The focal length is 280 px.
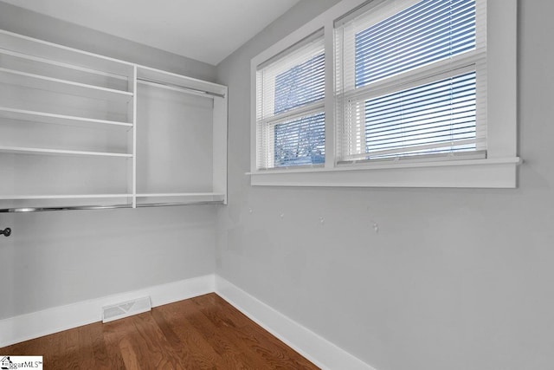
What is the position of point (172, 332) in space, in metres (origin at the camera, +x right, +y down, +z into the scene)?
(-0.82, 1.16, 2.21)

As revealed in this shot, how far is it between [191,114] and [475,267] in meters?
2.67

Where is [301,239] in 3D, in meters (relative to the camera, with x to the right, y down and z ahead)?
(0.17, 0.38, 1.96)

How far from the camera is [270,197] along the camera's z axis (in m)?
2.24

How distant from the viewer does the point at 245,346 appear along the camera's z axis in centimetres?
203

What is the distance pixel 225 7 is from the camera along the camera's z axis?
206 cm

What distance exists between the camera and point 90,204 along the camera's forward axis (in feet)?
7.36

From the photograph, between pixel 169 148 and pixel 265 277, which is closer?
pixel 265 277

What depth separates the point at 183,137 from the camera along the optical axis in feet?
9.41

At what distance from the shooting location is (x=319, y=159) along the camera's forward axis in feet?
6.18

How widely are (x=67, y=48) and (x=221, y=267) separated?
2236 millimetres

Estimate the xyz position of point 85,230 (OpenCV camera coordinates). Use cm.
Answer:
(-162, 38, 237)

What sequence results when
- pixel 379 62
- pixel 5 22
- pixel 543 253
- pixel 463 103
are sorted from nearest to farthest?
pixel 543 253 → pixel 463 103 → pixel 379 62 → pixel 5 22

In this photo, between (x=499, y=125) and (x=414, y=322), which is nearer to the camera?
(x=499, y=125)

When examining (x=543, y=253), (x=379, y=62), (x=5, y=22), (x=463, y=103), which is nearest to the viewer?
(x=543, y=253)

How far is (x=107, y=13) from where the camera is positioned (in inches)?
84.7

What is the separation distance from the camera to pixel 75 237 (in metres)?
2.32

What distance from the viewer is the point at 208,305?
106 inches

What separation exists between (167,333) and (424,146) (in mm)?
2227

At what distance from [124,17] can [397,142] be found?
2260 mm

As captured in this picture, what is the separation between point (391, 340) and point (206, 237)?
208cm

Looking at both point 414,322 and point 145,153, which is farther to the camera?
point 145,153

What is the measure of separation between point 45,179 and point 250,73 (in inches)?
73.1
